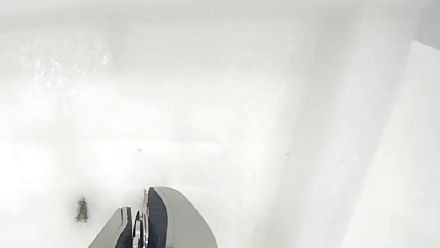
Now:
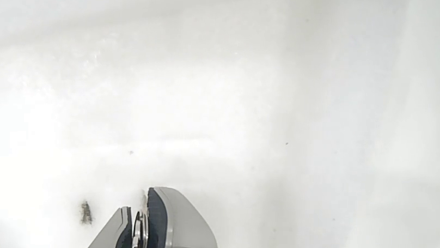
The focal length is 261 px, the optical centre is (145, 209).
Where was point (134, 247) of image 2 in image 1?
on the gripper
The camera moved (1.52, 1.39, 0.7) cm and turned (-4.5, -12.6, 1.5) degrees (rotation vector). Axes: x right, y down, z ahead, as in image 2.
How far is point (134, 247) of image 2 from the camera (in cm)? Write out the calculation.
In image 1: it moves with the camera, so can't triangulate
Depth by eye ≈ 11.5 cm
